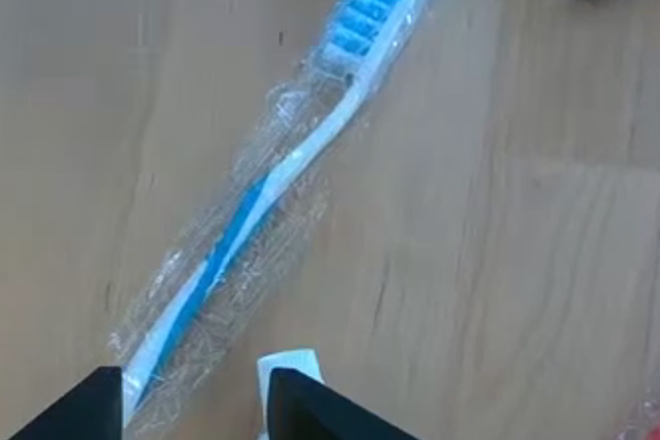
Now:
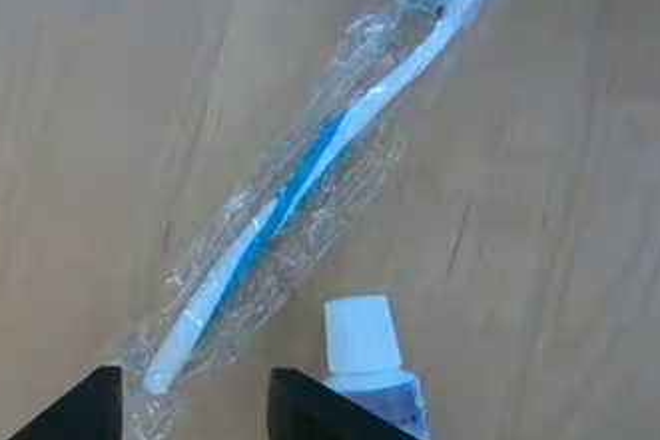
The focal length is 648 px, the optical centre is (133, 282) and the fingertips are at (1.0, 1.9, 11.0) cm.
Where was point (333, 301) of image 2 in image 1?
[266, 357]
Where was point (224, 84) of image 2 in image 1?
[152, 154]
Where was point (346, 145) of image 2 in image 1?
[269, 208]
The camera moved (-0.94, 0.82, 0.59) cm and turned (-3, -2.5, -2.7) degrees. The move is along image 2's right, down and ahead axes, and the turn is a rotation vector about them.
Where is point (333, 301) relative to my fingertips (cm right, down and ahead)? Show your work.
In image 1: (266, 357)
Lens distortion: small
Corrected for the turn = (266, 357) rotated by (3, 2.5, 2.7) degrees = (292, 330)
Disparity in x = 292 - 333 = -41 px
Pixels from centre = 292 - 133 = 159 px
Depth = (focal length * move right - pixels from centre * move ahead) / disparity = (648 * (-0.94) - 159 * 0.59) / (-41) = (-609.12 - 93.81) / (-41) = -702.93 / (-41) = 17.1 cm
Right of the camera = (x - centre x) * depth / focal length = (333 - 133) * 17.1 / 648 = 5.3 cm
Down from the camera = (y - centre y) * depth / focal length = (301 - 282) * 17.1 / 648 = 0.5 cm
From the fingertips = (right, down, depth) - fingertips = (5.3, 0.5, 17.1) - (1.0, 1.9, 11.0) = (4.3, -1.4, 6.1) cm
Between the fingers? no
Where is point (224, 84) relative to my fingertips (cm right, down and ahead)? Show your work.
In image 1: (152, 154)
Lens distortion: small
Corrected for the turn = (152, 154) rotated by (3, 2.5, 2.7) degrees = (188, 120)
Disparity in x = 188 - 224 = -36 px
Pixels from centre = 188 - 133 = 55 px
Depth = (focal length * move right - pixels from centre * move ahead) / disparity = (648 * (-0.94) - 55 * 0.59) / (-36) = (-609.12 - 32.45) / (-36) = -641.57 / (-36) = 17.8 cm
Right of the camera = (x - centre x) * depth / focal length = (224 - 133) * 17.8 / 648 = 2.5 cm
Down from the camera = (y - centre y) * depth / focal length = (84 - 282) * 17.8 / 648 = -5.4 cm
From the fingertips = (right, down, depth) - fingertips = (2.5, -5.4, 17.8) - (1.0, 1.9, 11.0) = (1.5, -7.3, 6.8) cm
Between the fingers? no
